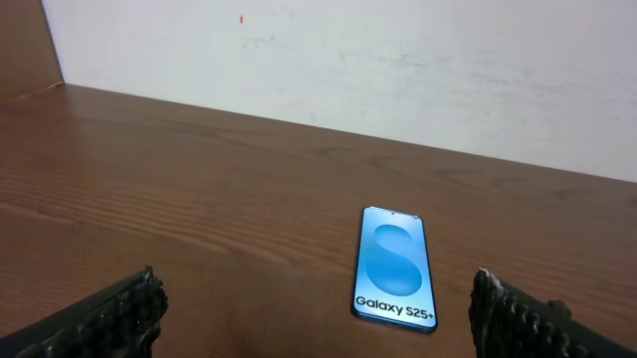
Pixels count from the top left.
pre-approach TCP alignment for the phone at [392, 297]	right by 66 mm, down by 155 mm
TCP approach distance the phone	147 mm
